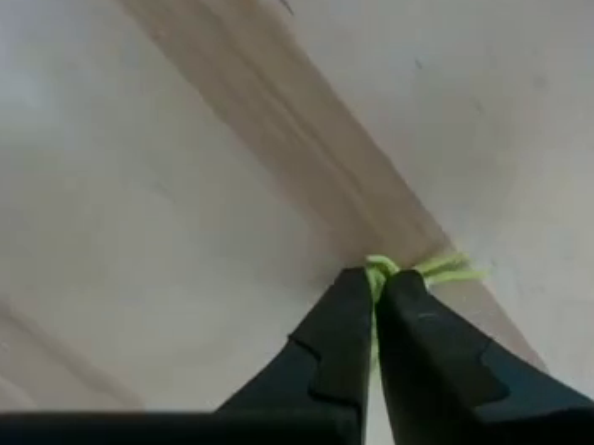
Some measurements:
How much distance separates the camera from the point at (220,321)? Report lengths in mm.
114 millimetres

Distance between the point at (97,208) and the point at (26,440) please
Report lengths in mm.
73 millimetres

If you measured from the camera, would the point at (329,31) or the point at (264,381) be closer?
The point at (264,381)

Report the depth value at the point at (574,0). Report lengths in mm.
97 millimetres

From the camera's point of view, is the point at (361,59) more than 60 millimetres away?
Yep

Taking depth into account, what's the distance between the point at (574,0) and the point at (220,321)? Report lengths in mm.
92 millimetres

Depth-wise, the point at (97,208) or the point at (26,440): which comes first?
The point at (26,440)

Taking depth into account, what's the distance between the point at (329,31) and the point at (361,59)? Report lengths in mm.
8 millimetres

